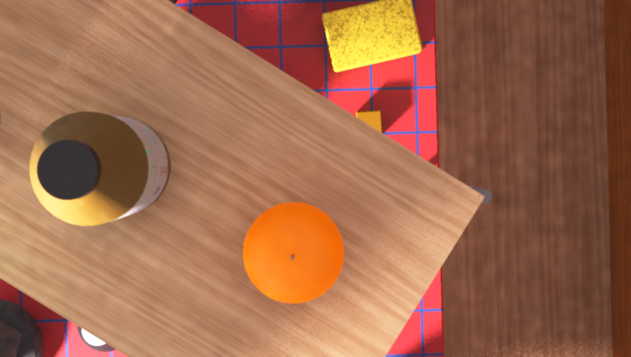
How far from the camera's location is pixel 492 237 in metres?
2.242

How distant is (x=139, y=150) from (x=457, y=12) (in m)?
1.580

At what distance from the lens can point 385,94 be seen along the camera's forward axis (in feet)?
4.748

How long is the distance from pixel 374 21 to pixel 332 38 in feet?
0.156

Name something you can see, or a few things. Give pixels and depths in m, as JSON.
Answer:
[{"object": "sponge", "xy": [371, 33], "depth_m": 1.411}]

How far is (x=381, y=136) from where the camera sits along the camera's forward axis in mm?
844

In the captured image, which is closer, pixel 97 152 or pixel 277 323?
pixel 97 152

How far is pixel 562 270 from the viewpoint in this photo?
2243mm

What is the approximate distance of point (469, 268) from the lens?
224.3 cm

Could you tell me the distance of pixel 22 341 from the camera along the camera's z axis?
1418 mm

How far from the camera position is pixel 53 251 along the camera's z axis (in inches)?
33.29

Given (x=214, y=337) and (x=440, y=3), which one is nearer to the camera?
(x=214, y=337)

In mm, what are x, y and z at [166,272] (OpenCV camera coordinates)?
(-95, 60, 846)

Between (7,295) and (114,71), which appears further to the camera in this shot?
(7,295)

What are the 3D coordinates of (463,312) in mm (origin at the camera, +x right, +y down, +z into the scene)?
(250, 226, 2244)

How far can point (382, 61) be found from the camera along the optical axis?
1.431 m

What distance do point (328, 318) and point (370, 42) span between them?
0.613 meters

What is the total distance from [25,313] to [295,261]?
72.1 cm
